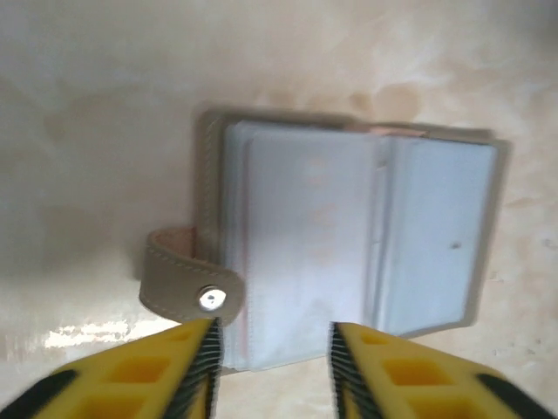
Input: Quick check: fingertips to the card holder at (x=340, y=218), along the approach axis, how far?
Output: Approximately 2.3 in
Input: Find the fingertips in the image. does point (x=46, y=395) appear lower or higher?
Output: Lower
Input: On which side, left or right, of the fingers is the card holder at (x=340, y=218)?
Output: Right
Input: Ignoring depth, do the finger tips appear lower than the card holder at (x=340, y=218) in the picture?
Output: Yes
